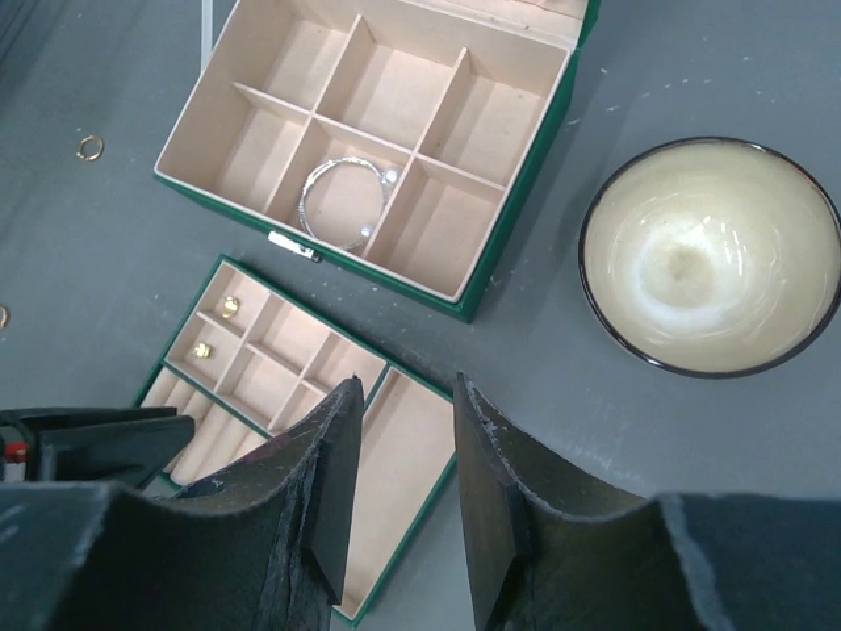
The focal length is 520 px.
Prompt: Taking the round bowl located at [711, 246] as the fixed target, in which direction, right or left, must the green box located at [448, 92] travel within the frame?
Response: right

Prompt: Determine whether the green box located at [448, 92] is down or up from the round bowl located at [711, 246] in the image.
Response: up

